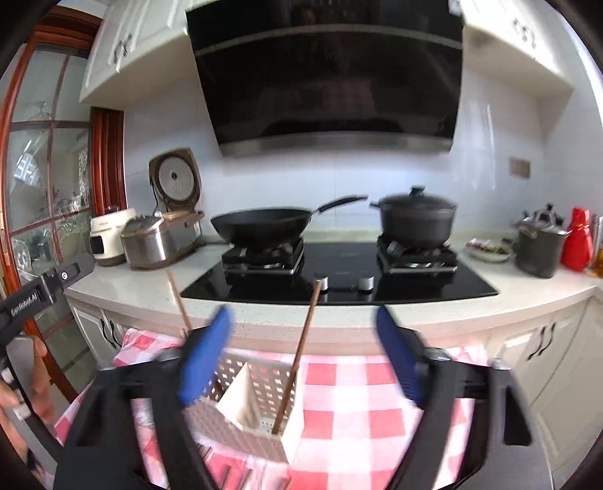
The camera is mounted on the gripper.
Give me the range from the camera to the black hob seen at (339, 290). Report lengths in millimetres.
about 524 mm
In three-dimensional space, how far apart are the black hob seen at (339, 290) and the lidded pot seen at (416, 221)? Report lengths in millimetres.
about 262 mm
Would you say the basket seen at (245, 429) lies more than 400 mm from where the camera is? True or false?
false
